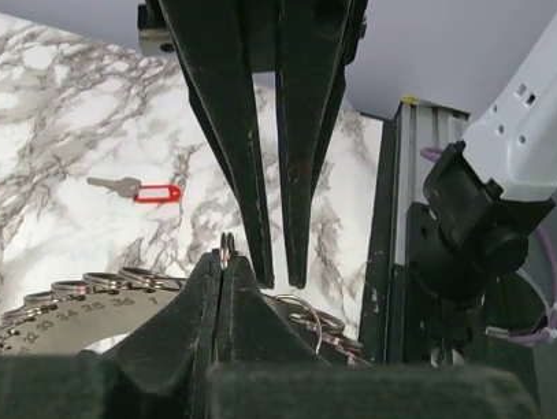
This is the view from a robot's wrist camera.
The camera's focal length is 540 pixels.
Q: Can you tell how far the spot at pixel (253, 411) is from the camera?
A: ~3.2 cm
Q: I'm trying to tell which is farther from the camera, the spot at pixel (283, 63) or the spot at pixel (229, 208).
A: the spot at pixel (229, 208)
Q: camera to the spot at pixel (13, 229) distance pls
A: ~45.7 cm
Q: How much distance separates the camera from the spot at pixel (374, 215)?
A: ~56.8 cm
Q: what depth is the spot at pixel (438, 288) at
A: ~48.9 cm
